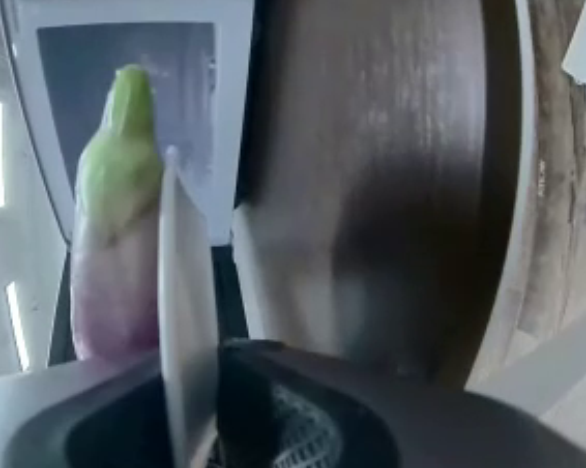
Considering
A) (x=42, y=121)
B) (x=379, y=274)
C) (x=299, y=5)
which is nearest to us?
(x=379, y=274)

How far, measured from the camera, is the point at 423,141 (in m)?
0.125

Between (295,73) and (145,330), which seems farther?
(295,73)

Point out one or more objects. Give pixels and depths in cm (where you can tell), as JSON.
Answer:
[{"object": "eggplant", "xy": [108, 216], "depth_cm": 8.7}, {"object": "plate", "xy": [181, 276]}]

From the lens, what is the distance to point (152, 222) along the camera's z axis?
94 millimetres

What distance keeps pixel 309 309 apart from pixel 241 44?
0.244 metres

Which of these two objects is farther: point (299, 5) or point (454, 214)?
point (299, 5)

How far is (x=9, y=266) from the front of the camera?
10.601ft

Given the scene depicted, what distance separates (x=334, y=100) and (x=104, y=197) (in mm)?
145

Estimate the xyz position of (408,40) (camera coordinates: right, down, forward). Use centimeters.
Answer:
(5.3, -7.8, 11.8)

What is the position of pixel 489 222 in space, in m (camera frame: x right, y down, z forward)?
(0.070, -0.002, 0.108)

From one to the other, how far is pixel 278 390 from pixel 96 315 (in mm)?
64

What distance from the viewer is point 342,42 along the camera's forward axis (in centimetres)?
16.0

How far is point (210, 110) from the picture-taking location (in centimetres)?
31.5

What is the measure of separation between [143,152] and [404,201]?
0.111 meters

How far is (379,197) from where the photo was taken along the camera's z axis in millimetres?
157

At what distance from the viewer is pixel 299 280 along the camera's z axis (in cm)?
26.0

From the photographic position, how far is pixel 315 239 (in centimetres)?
22.6
